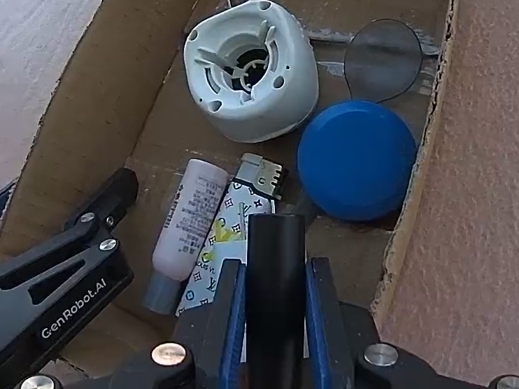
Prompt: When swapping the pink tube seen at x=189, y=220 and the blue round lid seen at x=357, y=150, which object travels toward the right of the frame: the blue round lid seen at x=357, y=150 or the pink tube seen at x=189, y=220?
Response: The pink tube.

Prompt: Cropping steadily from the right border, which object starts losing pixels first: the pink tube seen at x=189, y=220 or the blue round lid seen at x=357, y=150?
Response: The blue round lid.

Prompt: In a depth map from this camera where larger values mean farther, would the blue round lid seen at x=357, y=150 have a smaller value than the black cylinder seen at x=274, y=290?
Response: No.

